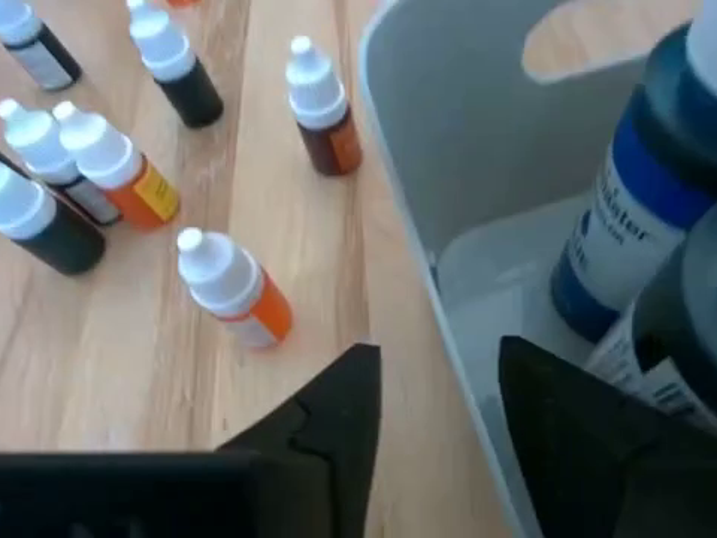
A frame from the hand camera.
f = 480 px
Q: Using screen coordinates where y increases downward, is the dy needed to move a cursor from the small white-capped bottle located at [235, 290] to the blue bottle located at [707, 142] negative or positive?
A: negative
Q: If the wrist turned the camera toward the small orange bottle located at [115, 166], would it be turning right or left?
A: left
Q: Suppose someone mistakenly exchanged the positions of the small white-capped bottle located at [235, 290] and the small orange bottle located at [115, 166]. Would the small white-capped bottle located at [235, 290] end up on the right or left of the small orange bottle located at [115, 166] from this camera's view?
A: left
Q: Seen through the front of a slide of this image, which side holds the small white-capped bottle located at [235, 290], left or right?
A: left
